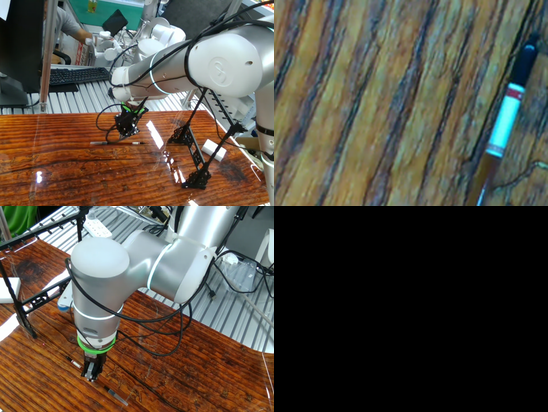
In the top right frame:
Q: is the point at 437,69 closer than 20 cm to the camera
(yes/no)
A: No
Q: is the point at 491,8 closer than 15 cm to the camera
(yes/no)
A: No
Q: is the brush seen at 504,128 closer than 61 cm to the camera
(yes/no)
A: Yes
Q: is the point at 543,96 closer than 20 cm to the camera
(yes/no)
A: No
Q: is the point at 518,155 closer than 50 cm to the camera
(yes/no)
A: Yes
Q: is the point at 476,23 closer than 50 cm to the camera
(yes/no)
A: Yes
